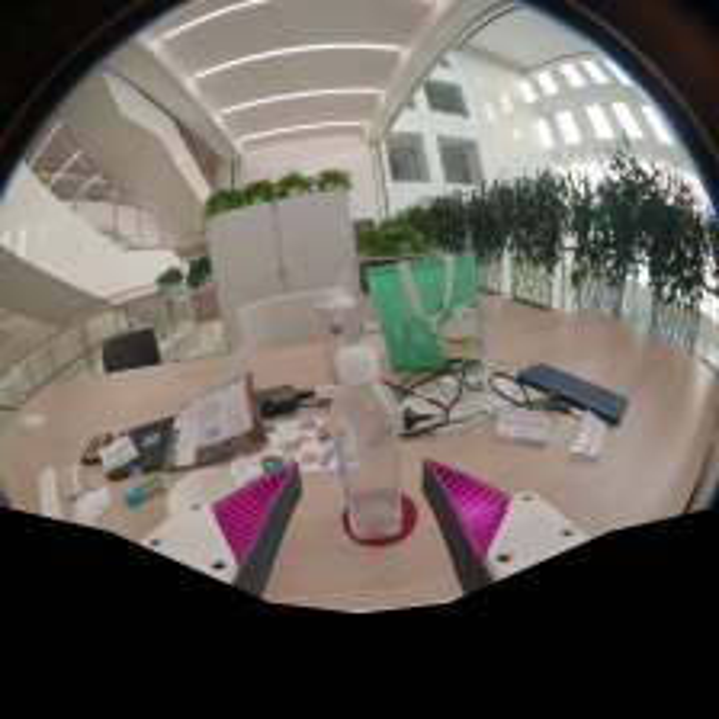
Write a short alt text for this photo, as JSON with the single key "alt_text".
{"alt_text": "Two gripper fingers on either side of a clear bottle on a cluttered wooden table in a bright atrium with plants"}
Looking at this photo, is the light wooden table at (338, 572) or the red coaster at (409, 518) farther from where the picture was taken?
The red coaster
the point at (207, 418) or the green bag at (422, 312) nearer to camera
The point at (207, 418)
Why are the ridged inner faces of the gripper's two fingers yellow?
They aren't yellow; the ridged inner faces are bright magenta.
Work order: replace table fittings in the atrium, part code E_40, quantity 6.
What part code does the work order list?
E_40
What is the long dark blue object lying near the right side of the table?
It looks like a keyboard
